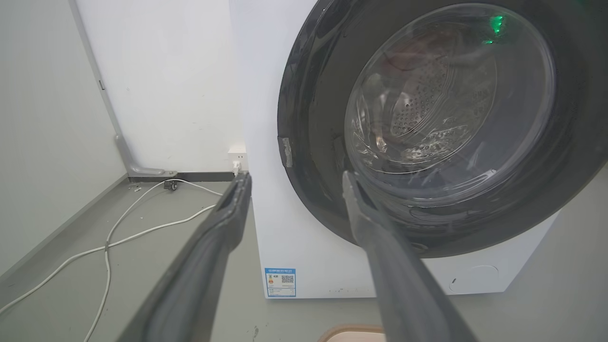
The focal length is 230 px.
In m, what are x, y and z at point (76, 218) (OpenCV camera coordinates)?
(-0.857, 0.207, 0.847)

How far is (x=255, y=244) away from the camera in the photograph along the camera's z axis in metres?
0.796

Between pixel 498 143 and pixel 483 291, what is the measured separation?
17.19 inches

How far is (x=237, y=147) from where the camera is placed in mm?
1079

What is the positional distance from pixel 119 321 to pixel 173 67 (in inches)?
32.87

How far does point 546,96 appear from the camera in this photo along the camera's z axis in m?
0.320

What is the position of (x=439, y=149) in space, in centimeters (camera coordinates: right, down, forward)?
(25.3, -2.7, 42.7)

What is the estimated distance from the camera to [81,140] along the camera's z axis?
0.831 metres

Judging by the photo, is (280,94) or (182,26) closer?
(280,94)

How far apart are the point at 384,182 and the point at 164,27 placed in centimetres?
89.8

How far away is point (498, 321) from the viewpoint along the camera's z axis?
1.762ft

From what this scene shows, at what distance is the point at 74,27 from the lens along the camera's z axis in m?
0.752

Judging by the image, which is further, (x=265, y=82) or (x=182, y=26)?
(x=182, y=26)

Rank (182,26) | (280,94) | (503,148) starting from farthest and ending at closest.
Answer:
(182,26) > (503,148) > (280,94)

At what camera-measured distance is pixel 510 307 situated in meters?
0.562

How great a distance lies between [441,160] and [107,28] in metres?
1.127

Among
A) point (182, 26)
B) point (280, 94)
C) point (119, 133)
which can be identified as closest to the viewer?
point (280, 94)

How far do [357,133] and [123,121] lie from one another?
106.8cm

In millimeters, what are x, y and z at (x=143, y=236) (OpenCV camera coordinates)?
(-588, 268, 844)

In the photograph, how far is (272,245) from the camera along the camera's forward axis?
484mm

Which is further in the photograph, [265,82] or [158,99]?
[158,99]

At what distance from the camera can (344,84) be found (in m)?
0.313

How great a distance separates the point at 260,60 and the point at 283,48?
3.4 centimetres
